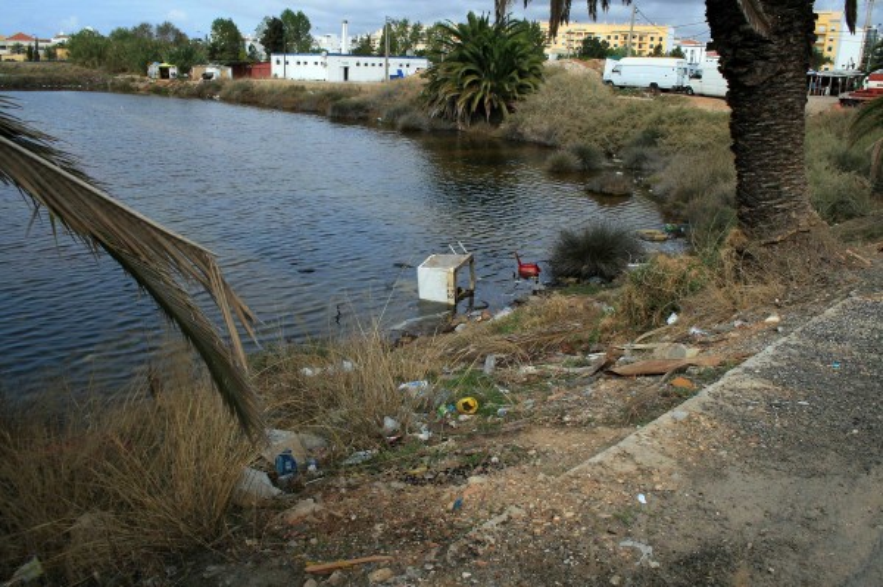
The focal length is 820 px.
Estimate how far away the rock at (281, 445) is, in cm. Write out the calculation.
Opposite edges: (262, 448), (305, 448)
Actual span ≈ 29.4 cm
Apparent span = 305 − 262 = 43 px
Depth = focal length × actual span ÷ apparent span = 820 × 29.4 ÷ 43 = 560.7 cm
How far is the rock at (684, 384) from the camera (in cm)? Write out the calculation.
Opposite edges: (669, 381), (696, 386)
Actual span ≈ 20.5 cm
Apparent span = √((696 − 669)² + (386 − 381)²) = 27 px
Depth = focal length × actual span ÷ apparent span = 820 × 20.5 ÷ 27 = 622.6 cm
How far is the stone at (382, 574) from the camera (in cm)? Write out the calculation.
Opposite edges: (368, 577), (393, 573)
Actual span ≈ 12.2 cm
Apparent span = √((393 − 368)² + (577 − 573)²) = 25 px
Depth = focal length × actual span ÷ apparent span = 820 × 12.2 ÷ 25 = 400.2 cm
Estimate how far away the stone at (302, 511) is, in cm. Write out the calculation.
Opposite edges: (286, 522), (316, 501)
Actual span ≈ 20.8 cm
Apparent span = √((316 − 286)² + (522 − 501)²) = 37 px
Depth = focal length × actual span ÷ apparent span = 820 × 20.8 ÷ 37 = 461.0 cm
